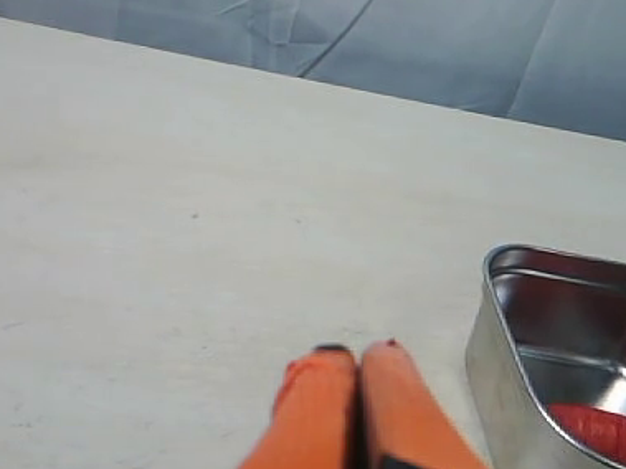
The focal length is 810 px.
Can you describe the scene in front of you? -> You are looking at a pale, mostly empty surface with a few small marks on it. An open metal container with something red inside sits on the right, and your orange gripper fingers reach in from the bottom. A grey-blue sheet-like backdrop runs along the top.
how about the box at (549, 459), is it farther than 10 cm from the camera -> Yes
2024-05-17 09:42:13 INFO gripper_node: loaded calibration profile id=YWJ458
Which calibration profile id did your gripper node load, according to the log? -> The gripper node loaded calibration profile YWJ458.
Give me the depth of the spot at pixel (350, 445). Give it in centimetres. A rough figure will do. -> Approx. 9 cm
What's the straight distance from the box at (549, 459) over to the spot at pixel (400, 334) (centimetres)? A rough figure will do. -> Approx. 13 cm
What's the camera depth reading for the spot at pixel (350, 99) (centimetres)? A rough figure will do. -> Approx. 71 cm
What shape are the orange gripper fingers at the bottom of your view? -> Long and tapered
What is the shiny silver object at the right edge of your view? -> An open metal container
